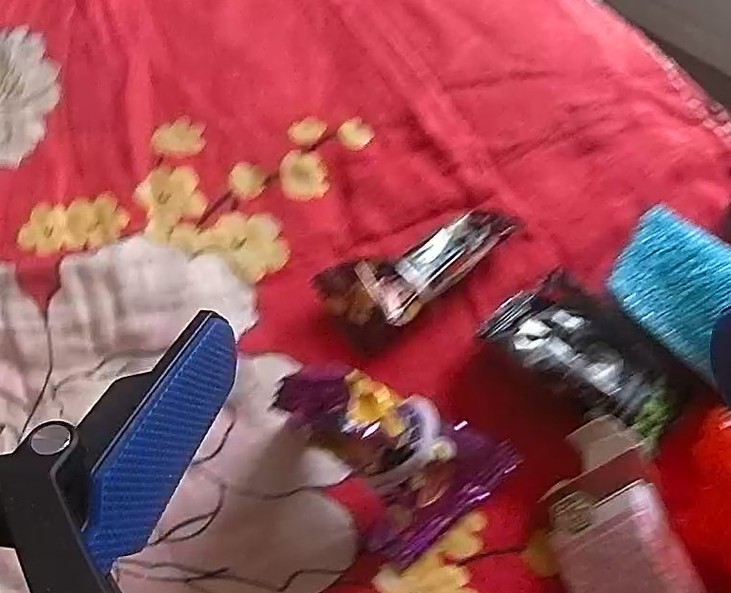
Estimate how far from the lens the spot at pixel column 606, row 111 is. (Unit: cm) A rough figure will do. Don't use digits. Answer: twenty-eight centimetres
Distance of the spot at pixel column 604, row 232 from the lens in cm? A rough figure will do. Don't use digits. Answer: twenty-four centimetres
How far is the spot at pixel column 668, row 588 from where the picture was taken in cm? A rough figure will do. Don't use digits. Answer: fourteen centimetres
